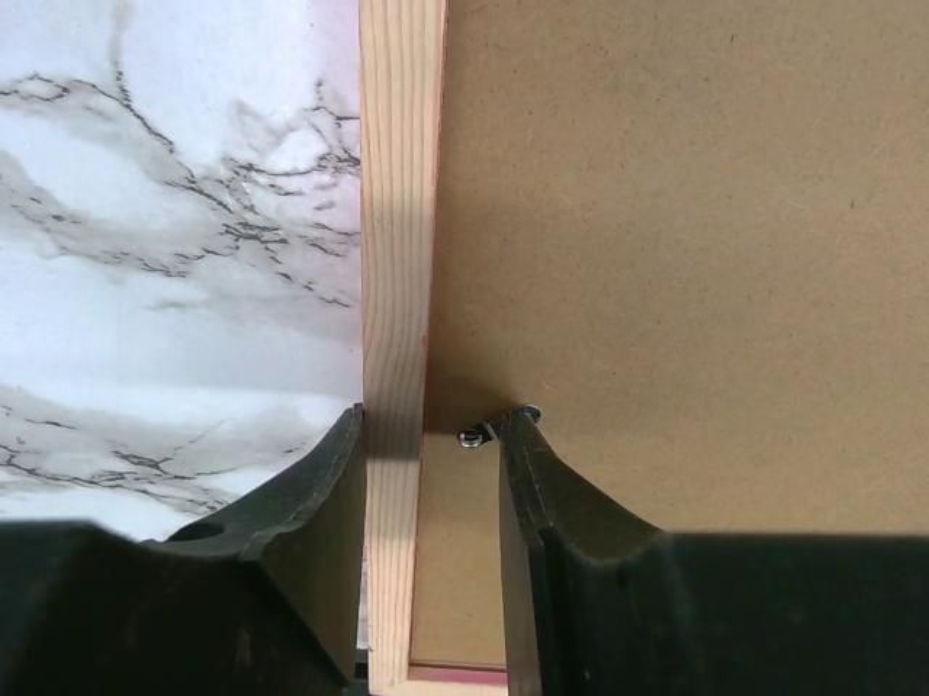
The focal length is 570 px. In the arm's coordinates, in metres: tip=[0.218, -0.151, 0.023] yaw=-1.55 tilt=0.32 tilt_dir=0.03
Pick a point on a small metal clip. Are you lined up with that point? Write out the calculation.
Small metal clip: at (472, 435)
Where the gripper would land: (445, 405)
Gap right in the image ≈ 0.008 m
Gap up in the image ≈ -0.010 m
Image right, in the arm's axes = (cos(yaw), sin(yaw)) = (cos(-1.55), sin(-1.55)) = (0.021, -1.000)
Image up, in the arm's axes = (-sin(yaw), cos(yaw)) = (1.000, 0.021)
Move = gap right * image right + gap up * image up = 0.008 * (0.021, -1.000) + (-0.010) * (1.000, 0.021) = (-0.010, -0.008) m
Target = tip + move = (0.218, -0.151) + (-0.010, -0.008) = (0.208, -0.159) m
Distance to move = sqrt((-0.010)^2 + (-0.008)^2) = 0.013 m
Lined up (within 0.02 m)? 0.013 < 0.02, so yes
